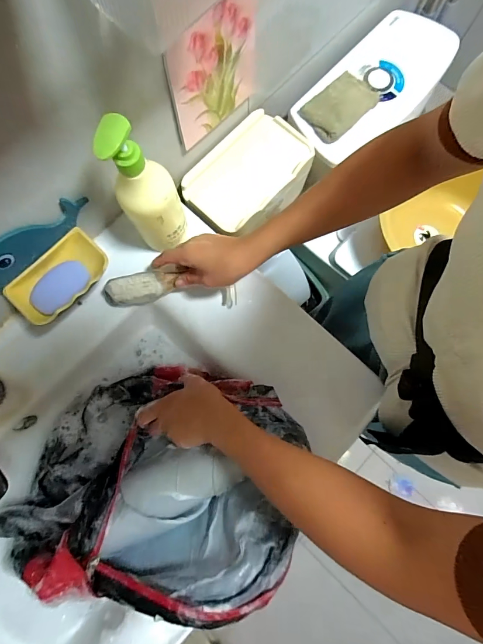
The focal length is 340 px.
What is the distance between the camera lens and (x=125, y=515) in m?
0.40

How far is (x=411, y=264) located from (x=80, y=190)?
0.41 m

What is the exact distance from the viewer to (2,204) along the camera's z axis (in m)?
0.36

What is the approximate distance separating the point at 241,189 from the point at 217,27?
0.26 metres

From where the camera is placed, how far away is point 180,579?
37.7cm

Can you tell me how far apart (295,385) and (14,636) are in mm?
543

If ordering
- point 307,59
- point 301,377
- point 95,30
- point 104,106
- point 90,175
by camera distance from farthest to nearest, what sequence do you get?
point 307,59 > point 301,377 > point 90,175 > point 104,106 > point 95,30

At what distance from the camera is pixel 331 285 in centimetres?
103.6

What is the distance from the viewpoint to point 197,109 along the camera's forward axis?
47.5 cm

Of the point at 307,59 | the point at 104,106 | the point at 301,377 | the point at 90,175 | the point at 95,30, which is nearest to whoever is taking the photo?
the point at 95,30

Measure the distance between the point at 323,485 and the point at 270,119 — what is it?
1.922 ft

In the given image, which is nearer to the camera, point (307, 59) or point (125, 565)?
point (125, 565)

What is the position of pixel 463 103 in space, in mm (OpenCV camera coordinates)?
(170, -167, 264)

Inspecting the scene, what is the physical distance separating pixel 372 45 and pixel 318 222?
1.749 ft

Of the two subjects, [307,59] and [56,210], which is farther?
[307,59]

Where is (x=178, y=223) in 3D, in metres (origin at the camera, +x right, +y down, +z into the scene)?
(-0.087, -0.134, 0.462)

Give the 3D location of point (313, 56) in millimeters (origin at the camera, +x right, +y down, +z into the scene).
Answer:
(135, -499, 643)

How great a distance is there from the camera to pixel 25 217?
1.282 ft

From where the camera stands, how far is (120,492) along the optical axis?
421 millimetres

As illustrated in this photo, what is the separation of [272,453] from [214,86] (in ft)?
1.58

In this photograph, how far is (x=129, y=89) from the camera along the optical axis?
38.6cm

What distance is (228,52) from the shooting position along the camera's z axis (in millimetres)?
443

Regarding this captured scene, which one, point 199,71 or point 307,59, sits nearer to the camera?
point 199,71
